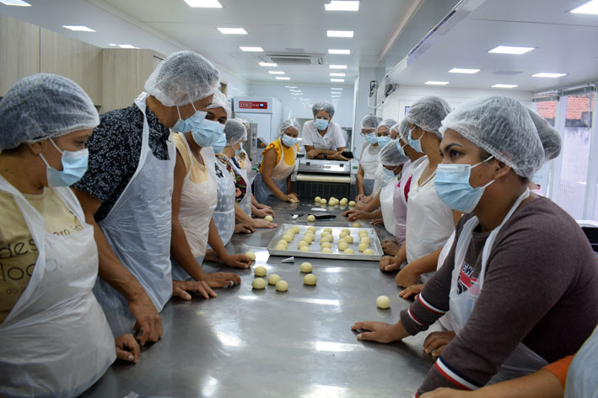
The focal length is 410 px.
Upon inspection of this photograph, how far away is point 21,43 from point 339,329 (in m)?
3.19

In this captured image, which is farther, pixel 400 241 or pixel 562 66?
pixel 562 66

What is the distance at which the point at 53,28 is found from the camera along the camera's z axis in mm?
4980

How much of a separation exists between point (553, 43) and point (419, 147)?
3.82m

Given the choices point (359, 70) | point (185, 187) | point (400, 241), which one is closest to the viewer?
point (185, 187)

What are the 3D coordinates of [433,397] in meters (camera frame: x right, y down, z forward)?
(0.30, 0.44, 0.90)

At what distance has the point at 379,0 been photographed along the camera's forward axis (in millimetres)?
5375

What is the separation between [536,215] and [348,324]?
33.0 inches

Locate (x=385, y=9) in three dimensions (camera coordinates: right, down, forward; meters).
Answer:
(1.23, -2.71, 5.80)

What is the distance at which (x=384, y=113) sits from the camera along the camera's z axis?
37.0 feet

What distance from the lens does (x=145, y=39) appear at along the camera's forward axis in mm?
7348

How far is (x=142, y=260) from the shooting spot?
4.99 feet

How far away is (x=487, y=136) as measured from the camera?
41.8 inches

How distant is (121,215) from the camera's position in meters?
1.44

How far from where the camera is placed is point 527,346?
0.99 meters

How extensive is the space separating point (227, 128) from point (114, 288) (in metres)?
2.04

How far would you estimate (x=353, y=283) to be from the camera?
1957 mm

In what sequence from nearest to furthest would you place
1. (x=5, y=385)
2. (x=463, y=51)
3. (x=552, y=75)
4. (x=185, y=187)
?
(x=5, y=385)
(x=185, y=187)
(x=463, y=51)
(x=552, y=75)

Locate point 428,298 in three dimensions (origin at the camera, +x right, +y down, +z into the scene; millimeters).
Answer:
(416, 320, 1309)

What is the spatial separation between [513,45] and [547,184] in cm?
591

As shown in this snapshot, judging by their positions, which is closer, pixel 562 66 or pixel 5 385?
pixel 5 385

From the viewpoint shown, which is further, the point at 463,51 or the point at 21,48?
the point at 463,51

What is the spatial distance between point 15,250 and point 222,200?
1533mm
